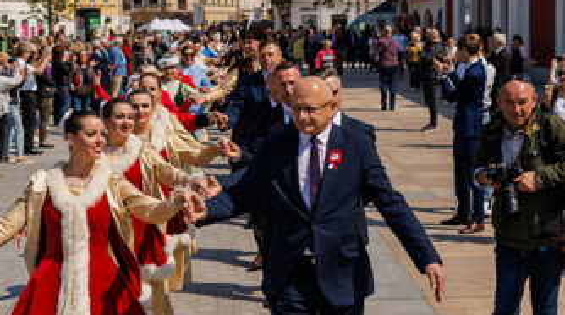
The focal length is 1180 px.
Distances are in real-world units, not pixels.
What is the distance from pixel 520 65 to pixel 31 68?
976 cm

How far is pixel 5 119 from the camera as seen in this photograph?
58.4ft

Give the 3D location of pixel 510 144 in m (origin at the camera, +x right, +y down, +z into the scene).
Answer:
(1.29, -0.07, 6.82)

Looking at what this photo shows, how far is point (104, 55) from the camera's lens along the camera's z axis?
2656 centimetres

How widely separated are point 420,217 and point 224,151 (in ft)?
20.7

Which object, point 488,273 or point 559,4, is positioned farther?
point 559,4

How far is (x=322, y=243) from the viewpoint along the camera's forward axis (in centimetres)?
536

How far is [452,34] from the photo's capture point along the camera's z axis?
4888 centimetres

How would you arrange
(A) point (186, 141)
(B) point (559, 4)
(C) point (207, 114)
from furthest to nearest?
(B) point (559, 4) → (C) point (207, 114) → (A) point (186, 141)

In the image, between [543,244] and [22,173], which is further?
[22,173]

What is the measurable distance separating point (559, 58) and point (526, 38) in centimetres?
2442

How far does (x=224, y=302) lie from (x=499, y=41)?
8.55 m

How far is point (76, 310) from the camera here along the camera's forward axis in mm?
5477

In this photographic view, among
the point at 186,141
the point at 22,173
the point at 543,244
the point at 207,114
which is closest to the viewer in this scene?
the point at 543,244

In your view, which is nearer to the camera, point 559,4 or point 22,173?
point 22,173

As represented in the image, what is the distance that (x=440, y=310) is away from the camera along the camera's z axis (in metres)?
9.01

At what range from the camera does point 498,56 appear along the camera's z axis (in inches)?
659

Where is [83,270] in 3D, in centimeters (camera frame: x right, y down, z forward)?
(-94, 53, 553)

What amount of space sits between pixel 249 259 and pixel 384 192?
610 cm

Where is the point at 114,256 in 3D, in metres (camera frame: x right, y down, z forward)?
(-0.82, 0.48, 5.70)

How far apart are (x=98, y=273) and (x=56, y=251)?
0.23 m

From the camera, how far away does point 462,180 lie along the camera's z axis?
12.6m

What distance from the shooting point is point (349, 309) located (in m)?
5.44
